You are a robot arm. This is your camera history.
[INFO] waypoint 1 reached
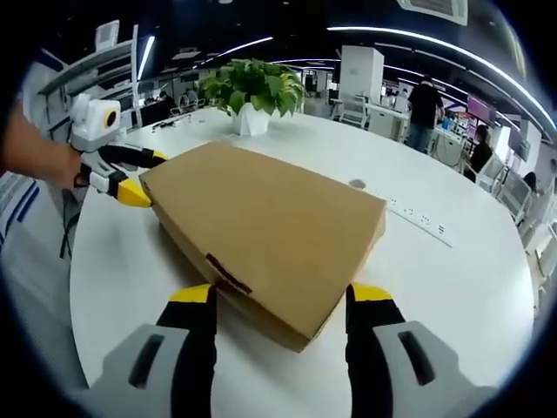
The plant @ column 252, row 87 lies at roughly 49 centimeters from the camera.
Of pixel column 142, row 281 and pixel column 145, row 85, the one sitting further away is pixel column 145, row 85.
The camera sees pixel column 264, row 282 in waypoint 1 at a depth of 10 centimeters.
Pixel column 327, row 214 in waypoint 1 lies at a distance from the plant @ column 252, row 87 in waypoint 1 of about 53 centimeters.
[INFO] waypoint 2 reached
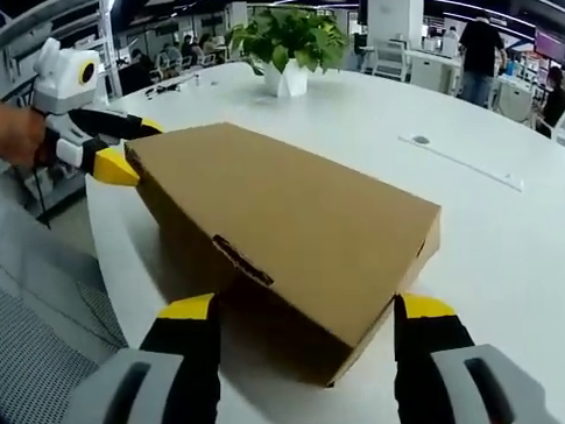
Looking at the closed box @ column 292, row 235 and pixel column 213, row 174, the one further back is pixel column 213, row 174.
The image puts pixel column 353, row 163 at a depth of 40 centimeters.
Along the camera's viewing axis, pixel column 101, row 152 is 17 centimeters out.
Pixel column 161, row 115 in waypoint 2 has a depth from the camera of 73 centimeters.
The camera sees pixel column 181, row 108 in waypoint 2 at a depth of 75 centimeters.
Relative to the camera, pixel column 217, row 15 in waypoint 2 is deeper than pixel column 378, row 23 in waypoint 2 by 129 centimeters.
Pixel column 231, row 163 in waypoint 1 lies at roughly 22 centimeters from the camera.
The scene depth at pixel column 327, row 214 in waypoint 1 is 14 centimeters.
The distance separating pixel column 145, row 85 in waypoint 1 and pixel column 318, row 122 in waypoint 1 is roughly 711 centimeters.
